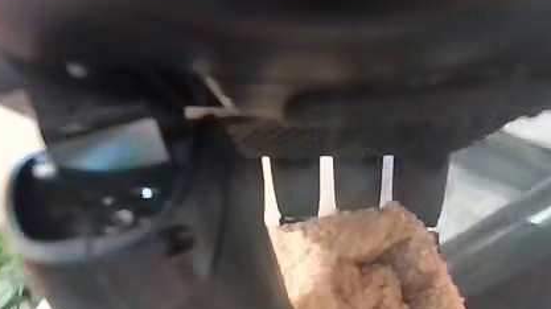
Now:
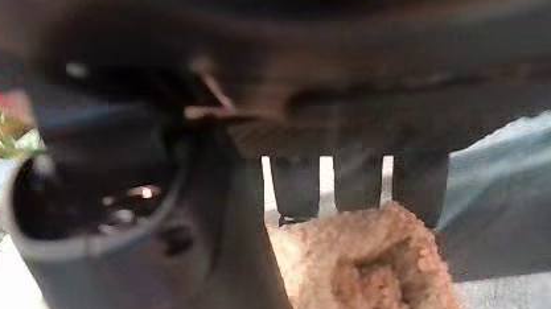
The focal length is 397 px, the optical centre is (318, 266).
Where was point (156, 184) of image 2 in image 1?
on the gripper
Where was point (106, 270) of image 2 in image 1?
on the gripper
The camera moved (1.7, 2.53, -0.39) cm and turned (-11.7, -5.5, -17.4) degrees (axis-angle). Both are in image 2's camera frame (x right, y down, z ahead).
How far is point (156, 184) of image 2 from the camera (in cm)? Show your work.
Same point in image 1: it moves with the camera, so can't triangulate
Depth by eye: about 5.6 cm
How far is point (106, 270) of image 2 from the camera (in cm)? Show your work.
Same point in image 1: it moves with the camera, so can't triangulate
Depth by eye: about 5.2 cm
